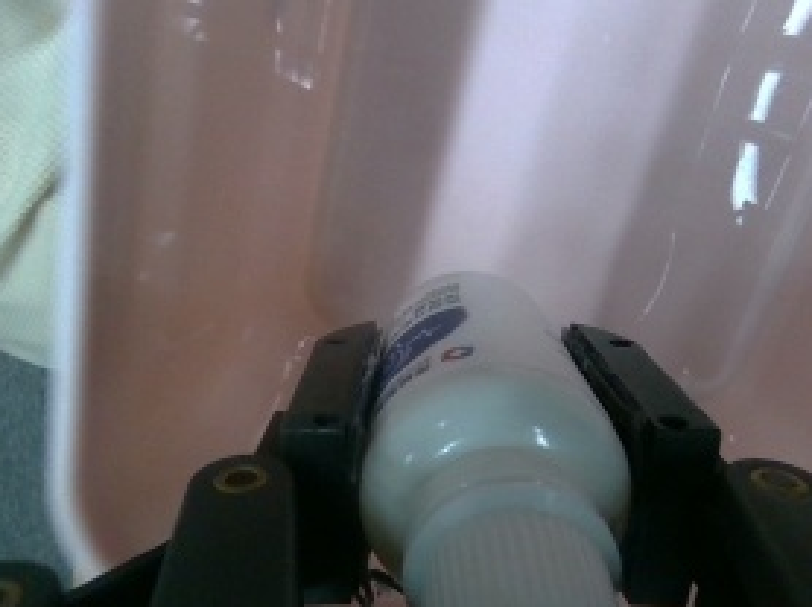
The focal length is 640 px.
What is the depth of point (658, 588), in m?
0.08
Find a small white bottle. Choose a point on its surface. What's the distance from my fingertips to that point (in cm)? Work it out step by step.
Where the fingertips would meet: at (457, 398), depth ≈ 11.2 cm
Small white bottle: at (498, 462), depth ≈ 6.9 cm
Forward = object depth - fingertip depth = 6.9 - 11.2 = -4.3 cm
Right of the fingertips ≈ 0.1 cm
Down from the fingertips ≈ 0.4 cm
Straight-line distance = sqrt(forward^2 + right^2 + down^2) = sqrt((-4.3)^2 + 0.1^2 + 0.4^2) = 4.3 cm
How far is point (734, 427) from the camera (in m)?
0.21
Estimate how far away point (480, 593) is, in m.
0.06
